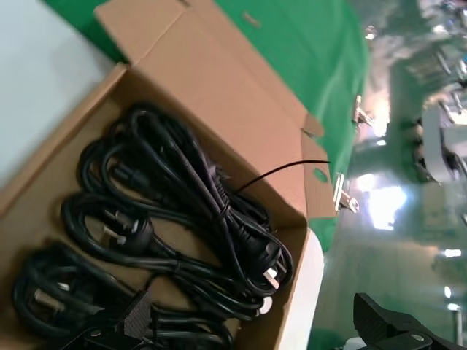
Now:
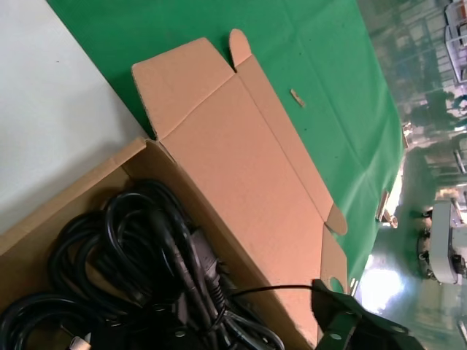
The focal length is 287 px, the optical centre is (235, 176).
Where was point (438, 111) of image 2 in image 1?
[413, 15]
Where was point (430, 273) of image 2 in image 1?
[429, 176]
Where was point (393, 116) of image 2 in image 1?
[352, 22]
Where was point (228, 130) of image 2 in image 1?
[192, 54]
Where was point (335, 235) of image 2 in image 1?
[314, 138]
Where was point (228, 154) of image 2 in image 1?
[196, 74]
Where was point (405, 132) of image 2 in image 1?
[368, 36]
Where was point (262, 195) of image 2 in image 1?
[235, 104]
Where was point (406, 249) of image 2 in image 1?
[402, 161]
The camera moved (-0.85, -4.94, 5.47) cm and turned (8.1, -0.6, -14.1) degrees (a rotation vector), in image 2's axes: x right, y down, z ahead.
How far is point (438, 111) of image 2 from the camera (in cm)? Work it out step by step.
Match in image 1: (413, 15)
Lens distortion: small
Without the rotation = (413, 15) rotated by (-8.1, 0.6, 14.1) degrees = (435, 108)
Disparity in x = 435 − 438 = -3 px, too small to triangulate
Depth ≈ 441.8 cm
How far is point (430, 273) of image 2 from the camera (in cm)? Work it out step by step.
Match in image 1: (429, 176)
Lens distortion: small
Without the rotation = (429, 176) rotated by (-8.1, 0.6, 14.1) degrees = (427, 266)
Disparity in y = 266 − 273 = -7 px, too small to triangulate
Depth ≈ 294.3 cm
